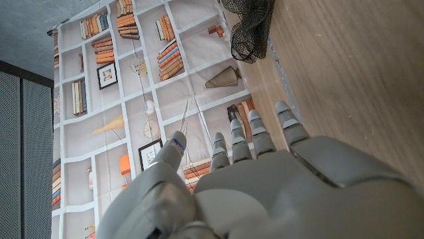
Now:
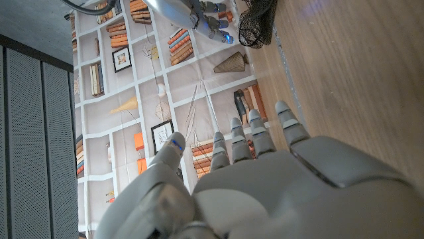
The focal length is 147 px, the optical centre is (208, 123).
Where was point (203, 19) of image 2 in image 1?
moved
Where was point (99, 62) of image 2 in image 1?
[82, 78]
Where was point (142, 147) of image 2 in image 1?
[128, 170]
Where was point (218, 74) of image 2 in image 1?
[210, 89]
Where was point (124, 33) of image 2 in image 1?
[110, 49]
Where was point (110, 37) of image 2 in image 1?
[96, 53]
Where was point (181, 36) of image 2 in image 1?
[170, 51]
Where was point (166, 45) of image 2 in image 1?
[155, 60]
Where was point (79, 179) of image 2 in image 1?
[54, 211]
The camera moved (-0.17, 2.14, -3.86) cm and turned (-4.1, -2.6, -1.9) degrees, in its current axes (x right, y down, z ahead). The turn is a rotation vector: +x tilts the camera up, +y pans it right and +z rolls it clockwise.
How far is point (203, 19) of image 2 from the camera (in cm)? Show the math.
In image 1: it moved, so can't triangulate
Depth by eye ≈ 28.2 cm
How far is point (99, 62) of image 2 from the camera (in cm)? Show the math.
In image 1: (82, 78)
Lens distortion: small, but non-square pixels can throw off triangulation
Depth by eye ≈ 73.8 cm
